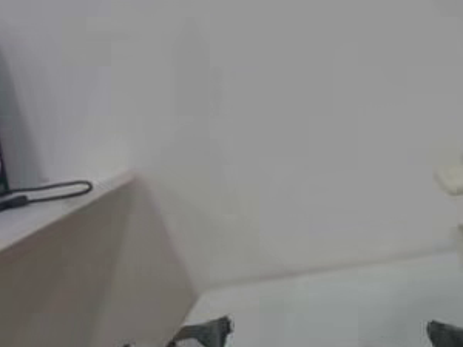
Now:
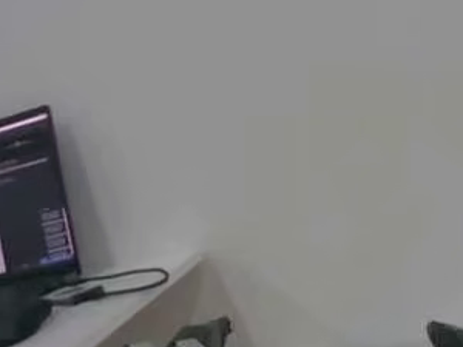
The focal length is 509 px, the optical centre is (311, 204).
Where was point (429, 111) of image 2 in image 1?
[356, 42]
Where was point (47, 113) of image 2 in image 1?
out of view
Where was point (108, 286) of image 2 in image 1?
[32, 195]
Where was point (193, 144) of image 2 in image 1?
[124, 62]
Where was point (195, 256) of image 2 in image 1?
[125, 175]
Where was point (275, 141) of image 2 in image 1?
[206, 63]
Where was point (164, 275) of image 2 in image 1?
[88, 186]
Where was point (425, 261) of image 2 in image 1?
[345, 186]
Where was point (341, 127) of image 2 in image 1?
[271, 52]
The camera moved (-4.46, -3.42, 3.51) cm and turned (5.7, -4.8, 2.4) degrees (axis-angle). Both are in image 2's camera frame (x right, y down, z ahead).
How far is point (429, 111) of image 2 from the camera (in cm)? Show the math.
Match in image 1: (356, 42)
Lens distortion: small
Corrected for the turn = (356, 42) rotated by (-5.7, 4.8, -2.4) degrees = (392, 92)
Disparity in x = 392 - 429 = -37 px
Pixels from centre = 392 - 311 = 81 px
Depth = (focal length * move right - pixels from centre * move ahead) / disparity = (509 * (-4.46) - 81 * 3.51) / (-37) = (-2270.14 - 284.31) / (-37) = -2554.45 / (-37) = 69.0 cm
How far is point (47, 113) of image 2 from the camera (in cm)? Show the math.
Match in image 1: out of view, so can't triangulate
Depth ~ 76.1 cm
